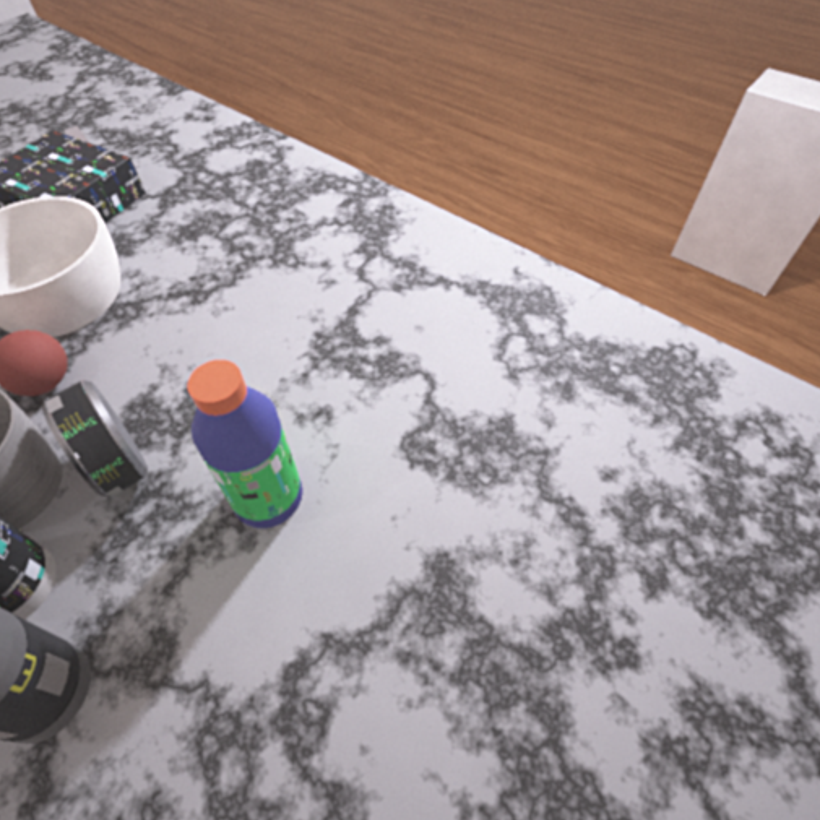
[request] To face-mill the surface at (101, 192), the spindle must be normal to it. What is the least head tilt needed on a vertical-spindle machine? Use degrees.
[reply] About 90 deg.
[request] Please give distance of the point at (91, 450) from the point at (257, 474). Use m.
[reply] About 0.119 meters.
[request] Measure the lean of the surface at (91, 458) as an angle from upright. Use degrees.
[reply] About 35 deg.
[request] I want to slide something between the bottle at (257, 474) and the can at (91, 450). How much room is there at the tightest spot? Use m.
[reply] About 0.058 meters.
